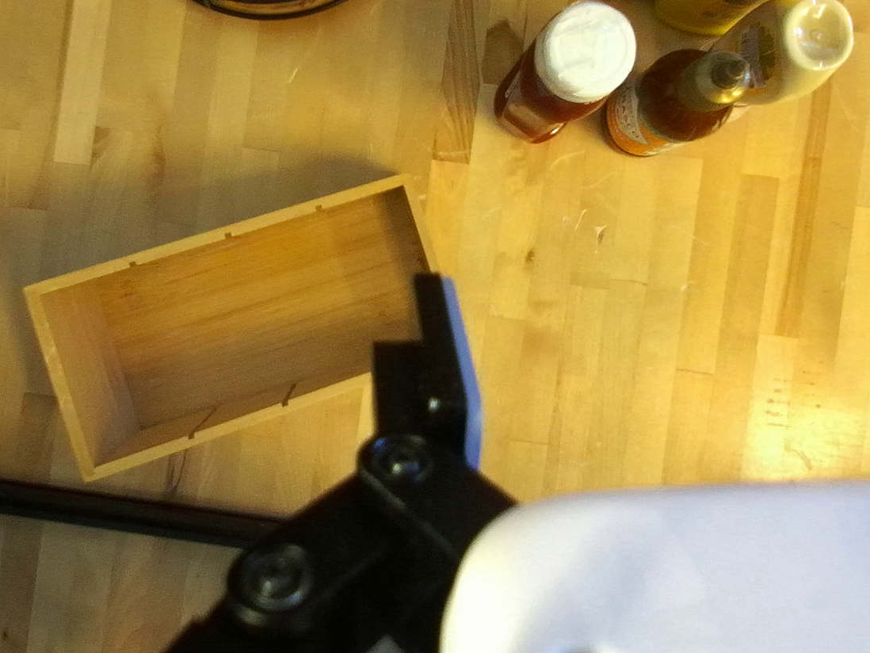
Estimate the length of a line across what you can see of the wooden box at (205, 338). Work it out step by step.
True size: about 27.0 cm
Edges: (53, 385), (430, 269)
Size in the image = sqrt((430 - 53)^2 + (385 - 269)^2) = 394 px
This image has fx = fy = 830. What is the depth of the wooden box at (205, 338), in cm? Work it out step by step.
Depth = focal length * true size / size in the image = 830 * 27.0 / 394 = 56.9 cm
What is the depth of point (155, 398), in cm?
61.6
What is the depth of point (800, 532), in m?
0.076
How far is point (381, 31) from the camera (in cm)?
61.9
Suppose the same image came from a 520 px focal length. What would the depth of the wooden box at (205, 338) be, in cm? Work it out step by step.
Depth = focal length * true size / size in the image = 520 * 27.0 / 394 = 35.6 cm
